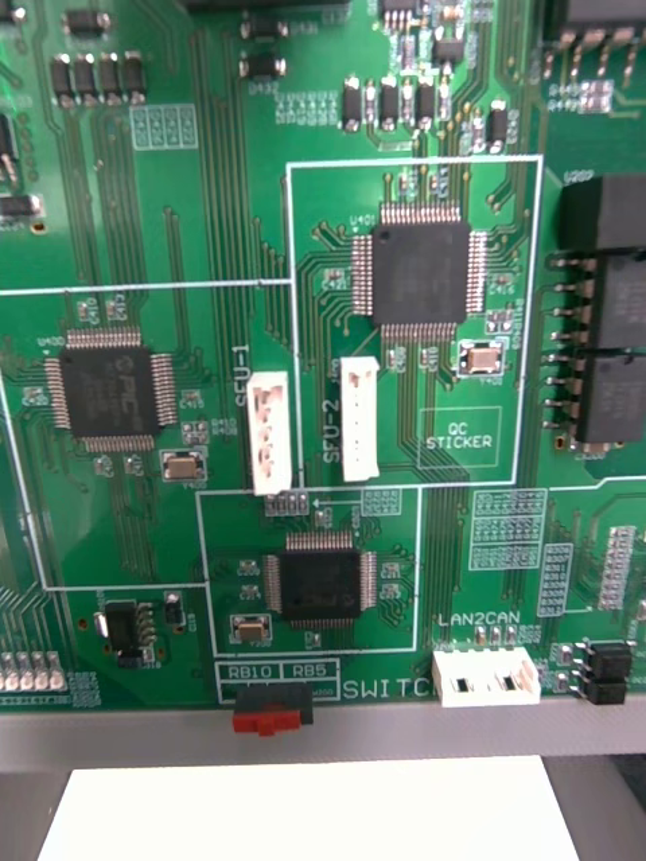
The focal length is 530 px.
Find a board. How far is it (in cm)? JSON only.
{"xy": [201, 240], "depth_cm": 5.4}
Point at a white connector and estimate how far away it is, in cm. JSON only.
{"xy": [360, 378], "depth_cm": 5.4}
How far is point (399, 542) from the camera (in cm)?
6.4
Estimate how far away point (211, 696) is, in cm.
7.1
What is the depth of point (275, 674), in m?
0.070
